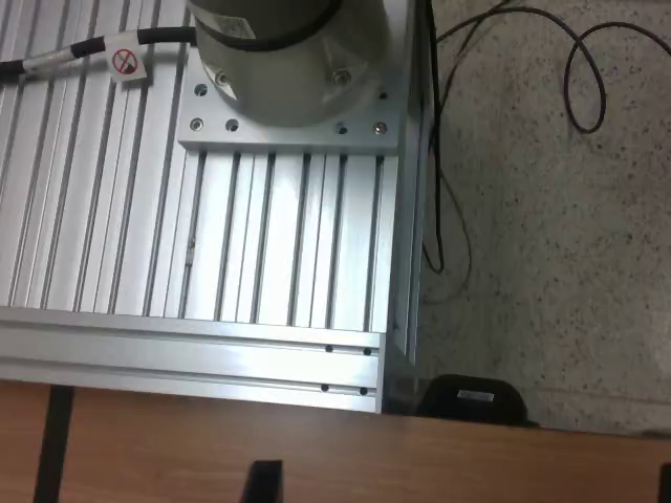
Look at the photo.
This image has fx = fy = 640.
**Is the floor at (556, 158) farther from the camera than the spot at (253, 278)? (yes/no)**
yes

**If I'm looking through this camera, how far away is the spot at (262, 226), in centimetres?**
52.2 cm

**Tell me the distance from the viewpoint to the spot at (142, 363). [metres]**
0.506 m

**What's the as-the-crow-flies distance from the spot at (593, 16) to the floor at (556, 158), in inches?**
12.4 in

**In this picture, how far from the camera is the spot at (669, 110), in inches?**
49.5 in

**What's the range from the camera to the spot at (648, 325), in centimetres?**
118.9 cm

